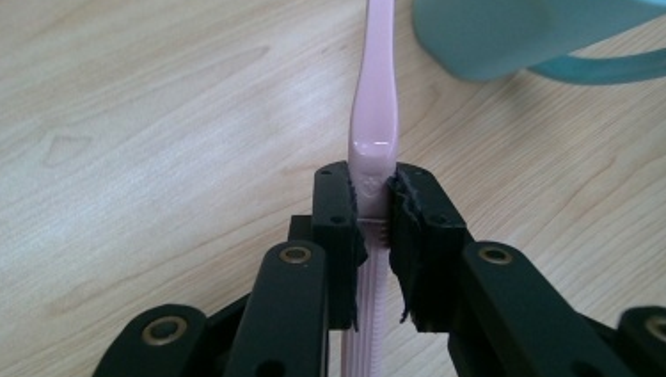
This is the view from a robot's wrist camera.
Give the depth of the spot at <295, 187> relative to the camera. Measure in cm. 18.9
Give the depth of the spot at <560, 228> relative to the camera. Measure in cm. 22.8
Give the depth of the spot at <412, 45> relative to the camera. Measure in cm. 21.1
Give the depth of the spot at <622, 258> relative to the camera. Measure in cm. 23.9
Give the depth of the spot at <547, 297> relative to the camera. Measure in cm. 6.3
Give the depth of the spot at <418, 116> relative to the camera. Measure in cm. 20.9
